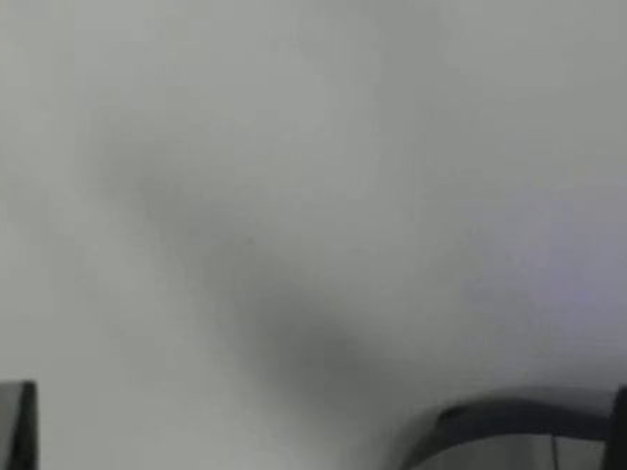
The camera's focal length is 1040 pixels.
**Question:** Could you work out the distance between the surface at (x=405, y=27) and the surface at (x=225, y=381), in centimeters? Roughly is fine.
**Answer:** Approximately 12 centimeters.

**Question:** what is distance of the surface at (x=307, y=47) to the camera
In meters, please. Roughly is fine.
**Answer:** Around 0.24 meters.

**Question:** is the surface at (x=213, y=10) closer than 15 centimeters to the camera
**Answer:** no

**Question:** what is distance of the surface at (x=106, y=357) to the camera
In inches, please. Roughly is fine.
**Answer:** 12 inches, roughly.

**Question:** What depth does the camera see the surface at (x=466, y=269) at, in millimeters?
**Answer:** I'd estimate 271 millimeters.

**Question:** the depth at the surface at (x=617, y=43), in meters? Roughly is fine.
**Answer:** Its depth is about 0.23 meters.

